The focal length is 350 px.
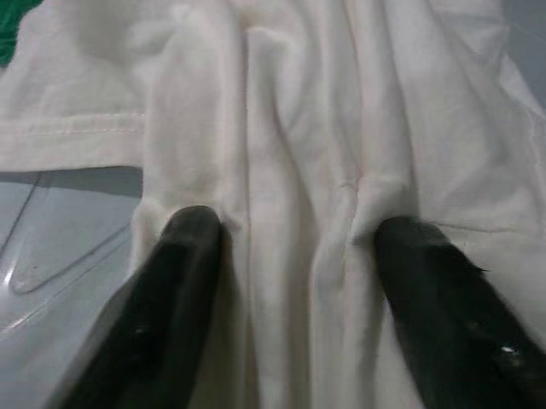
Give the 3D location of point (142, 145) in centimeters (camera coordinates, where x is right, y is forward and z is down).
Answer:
(-4.3, 11.1, -1.9)

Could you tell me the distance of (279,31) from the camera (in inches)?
4.76

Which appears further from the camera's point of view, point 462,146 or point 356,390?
point 462,146

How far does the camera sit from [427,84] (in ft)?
0.366

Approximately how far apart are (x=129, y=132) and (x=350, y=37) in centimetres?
8.2

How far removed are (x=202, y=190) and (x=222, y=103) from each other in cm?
2.9

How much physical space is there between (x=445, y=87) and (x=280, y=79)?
5.3cm

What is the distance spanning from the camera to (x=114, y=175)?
12.1 centimetres

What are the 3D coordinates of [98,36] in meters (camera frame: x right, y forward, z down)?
(-0.065, 0.126, -0.061)

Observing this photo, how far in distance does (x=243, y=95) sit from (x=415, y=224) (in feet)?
0.211

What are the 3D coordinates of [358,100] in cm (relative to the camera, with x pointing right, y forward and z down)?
(2.6, 11.0, -3.2)

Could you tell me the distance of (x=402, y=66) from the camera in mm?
115

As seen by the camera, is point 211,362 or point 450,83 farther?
point 450,83

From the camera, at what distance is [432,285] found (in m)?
0.071

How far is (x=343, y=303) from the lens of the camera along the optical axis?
8.6cm

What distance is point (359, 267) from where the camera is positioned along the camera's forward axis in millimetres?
88

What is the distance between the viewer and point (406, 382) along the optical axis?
81mm

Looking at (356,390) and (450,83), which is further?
(450,83)

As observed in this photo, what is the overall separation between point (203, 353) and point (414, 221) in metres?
0.065

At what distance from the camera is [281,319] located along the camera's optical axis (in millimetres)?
81
